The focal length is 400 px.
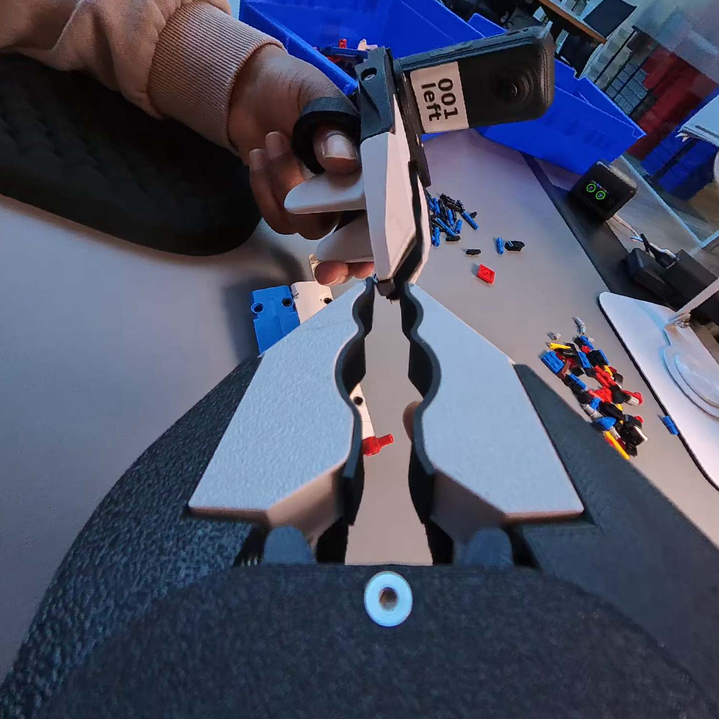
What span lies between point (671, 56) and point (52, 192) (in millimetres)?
5791

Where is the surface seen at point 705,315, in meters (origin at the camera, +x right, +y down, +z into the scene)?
(0.448, -0.059, 0.470)

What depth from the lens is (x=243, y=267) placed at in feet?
0.838

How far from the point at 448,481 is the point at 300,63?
239 millimetres

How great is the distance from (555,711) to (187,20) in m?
0.327

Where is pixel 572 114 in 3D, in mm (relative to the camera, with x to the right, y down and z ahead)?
(326, -374, 539)

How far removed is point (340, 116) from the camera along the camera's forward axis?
0.550 feet

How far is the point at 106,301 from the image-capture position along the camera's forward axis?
0.695 feet

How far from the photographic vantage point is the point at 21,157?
0.706 ft

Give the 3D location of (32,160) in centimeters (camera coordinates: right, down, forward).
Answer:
(-17.2, -10.8, 21.6)

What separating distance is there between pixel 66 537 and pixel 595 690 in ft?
0.576

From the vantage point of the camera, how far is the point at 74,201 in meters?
0.220

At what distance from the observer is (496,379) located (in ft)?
0.289

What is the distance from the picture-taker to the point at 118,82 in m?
0.251

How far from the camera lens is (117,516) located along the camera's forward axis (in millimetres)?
69

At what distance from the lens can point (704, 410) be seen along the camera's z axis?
1.192 feet

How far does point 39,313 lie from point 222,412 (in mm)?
167
